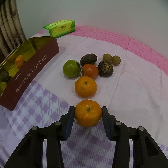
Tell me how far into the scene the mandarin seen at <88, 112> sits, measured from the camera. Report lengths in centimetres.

9.9

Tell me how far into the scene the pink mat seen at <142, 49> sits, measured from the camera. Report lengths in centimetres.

25.1

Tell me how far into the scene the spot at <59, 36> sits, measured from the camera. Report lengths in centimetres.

30.1

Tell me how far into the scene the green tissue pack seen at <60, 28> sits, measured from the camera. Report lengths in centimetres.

27.6

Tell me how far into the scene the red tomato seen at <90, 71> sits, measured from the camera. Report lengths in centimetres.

14.9

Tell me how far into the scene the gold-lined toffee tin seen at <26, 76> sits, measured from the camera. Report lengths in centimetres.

15.4

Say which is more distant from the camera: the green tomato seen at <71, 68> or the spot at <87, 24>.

spot at <87, 24>

